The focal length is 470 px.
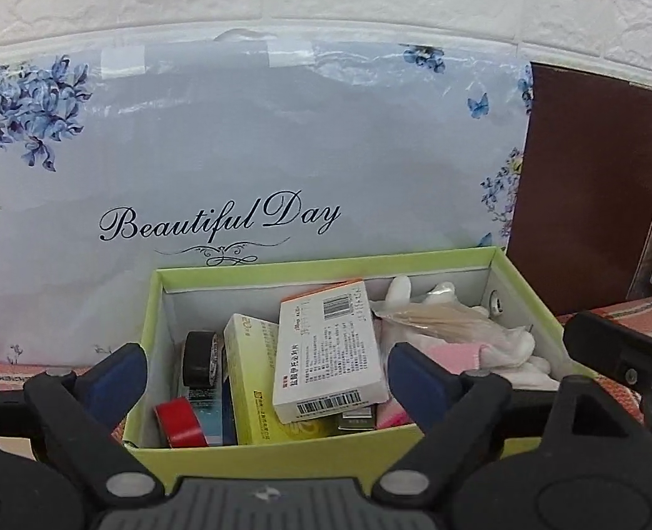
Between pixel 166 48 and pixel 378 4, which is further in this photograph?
pixel 378 4

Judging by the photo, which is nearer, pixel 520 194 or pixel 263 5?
pixel 263 5

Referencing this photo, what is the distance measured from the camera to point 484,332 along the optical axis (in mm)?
283

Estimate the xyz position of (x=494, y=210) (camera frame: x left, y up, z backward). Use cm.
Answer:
(-14.0, 4.2, -36.3)

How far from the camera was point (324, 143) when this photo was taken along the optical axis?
1.007 ft

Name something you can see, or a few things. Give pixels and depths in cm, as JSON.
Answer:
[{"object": "green box", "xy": [522, 294], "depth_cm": 33.6}, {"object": "white gloves", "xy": [511, 344], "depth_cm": 28.4}, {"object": "pink cloth", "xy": [456, 355], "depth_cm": 26.1}]

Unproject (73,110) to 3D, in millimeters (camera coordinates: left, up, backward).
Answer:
(161, 99, -256)

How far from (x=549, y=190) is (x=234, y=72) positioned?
0.909 ft

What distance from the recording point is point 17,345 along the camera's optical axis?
1.129 ft

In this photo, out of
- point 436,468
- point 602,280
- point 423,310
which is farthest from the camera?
point 602,280

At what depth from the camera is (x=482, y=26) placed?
307 millimetres

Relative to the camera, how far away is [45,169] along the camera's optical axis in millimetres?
270

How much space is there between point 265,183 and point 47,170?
6.06 inches

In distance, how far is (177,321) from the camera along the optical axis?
0.35 metres

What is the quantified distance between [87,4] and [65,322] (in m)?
0.25

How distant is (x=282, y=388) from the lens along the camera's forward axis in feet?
0.89

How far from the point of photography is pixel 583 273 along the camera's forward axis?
43.1 centimetres

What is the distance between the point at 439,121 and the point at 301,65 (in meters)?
0.11
